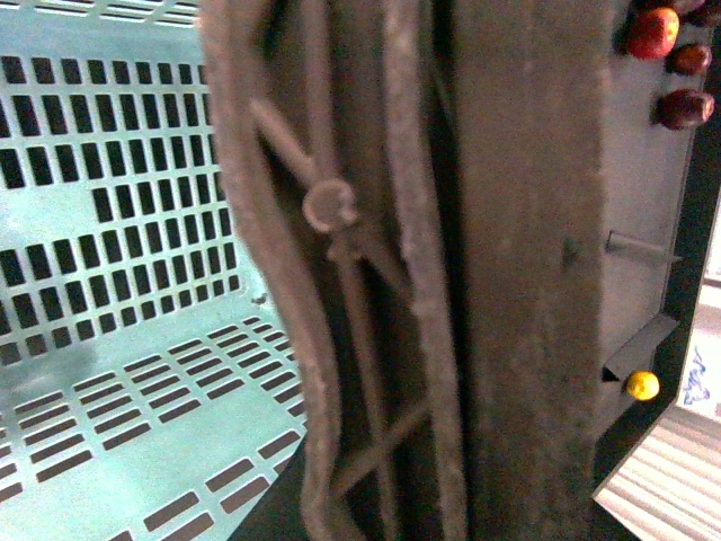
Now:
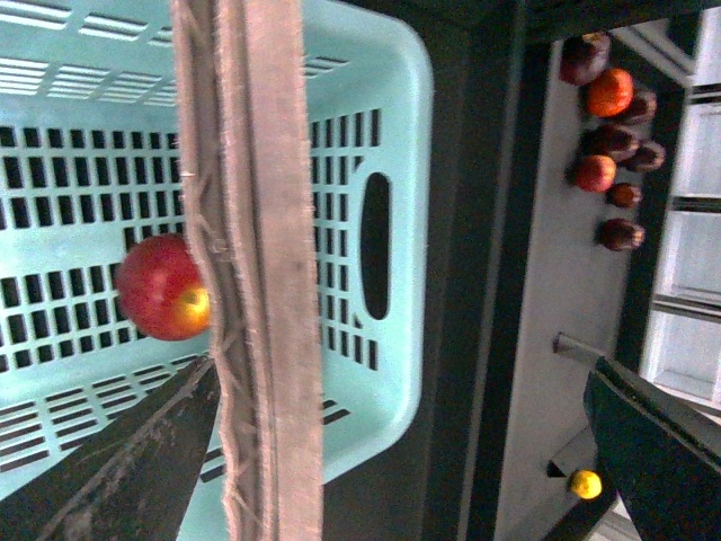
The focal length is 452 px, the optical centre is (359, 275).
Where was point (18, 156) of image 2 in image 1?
out of view
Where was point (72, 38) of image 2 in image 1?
out of view
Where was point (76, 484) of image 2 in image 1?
on the gripper
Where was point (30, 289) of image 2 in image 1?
out of view
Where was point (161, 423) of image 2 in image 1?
on the gripper
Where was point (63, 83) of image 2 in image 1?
out of view
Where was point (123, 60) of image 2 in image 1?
out of view
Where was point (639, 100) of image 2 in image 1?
out of view
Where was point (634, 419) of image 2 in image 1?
on the gripper
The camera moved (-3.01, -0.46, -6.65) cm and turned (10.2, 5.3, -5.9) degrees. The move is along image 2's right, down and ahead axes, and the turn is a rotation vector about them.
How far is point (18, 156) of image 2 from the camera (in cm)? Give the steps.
In image 1: out of view, so can't triangulate
Estimated depth ≈ 29.6 cm
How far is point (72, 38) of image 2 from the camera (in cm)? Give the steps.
In image 1: out of view, so can't triangulate
Estimated depth ≈ 21.4 cm
